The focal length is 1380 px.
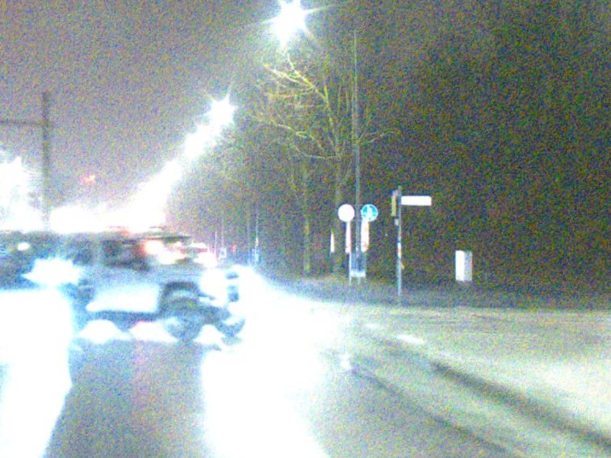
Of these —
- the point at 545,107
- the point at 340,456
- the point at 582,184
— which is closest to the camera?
the point at 340,456

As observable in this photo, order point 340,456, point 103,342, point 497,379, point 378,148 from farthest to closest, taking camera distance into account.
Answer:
point 378,148 → point 103,342 → point 497,379 → point 340,456

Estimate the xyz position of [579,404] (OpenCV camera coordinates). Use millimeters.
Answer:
(2738, 1688, 14171)

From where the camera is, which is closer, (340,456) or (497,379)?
(340,456)

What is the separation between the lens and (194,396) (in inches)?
574

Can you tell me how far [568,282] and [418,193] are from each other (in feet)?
29.6

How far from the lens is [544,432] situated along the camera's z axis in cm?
1205

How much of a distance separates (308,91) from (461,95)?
19.7 meters

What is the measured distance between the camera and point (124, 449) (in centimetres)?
1059

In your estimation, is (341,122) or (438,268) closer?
(341,122)

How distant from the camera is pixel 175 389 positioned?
15284 millimetres

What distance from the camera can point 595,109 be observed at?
57.4 metres

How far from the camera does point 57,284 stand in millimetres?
23549

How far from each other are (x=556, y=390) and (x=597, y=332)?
9.55 meters

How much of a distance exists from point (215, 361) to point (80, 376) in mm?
2808

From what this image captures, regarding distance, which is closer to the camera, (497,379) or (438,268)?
(497,379)

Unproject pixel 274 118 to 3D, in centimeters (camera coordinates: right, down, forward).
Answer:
(-130, -438, 5716)

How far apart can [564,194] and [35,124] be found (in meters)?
29.1

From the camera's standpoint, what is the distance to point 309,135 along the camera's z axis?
53.4 m

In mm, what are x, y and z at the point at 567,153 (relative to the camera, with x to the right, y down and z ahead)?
(12142, -3341, 65748)

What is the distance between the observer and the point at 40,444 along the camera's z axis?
10.9 metres

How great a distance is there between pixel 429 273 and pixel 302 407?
50.3m

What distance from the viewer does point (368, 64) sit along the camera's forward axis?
59.8 meters
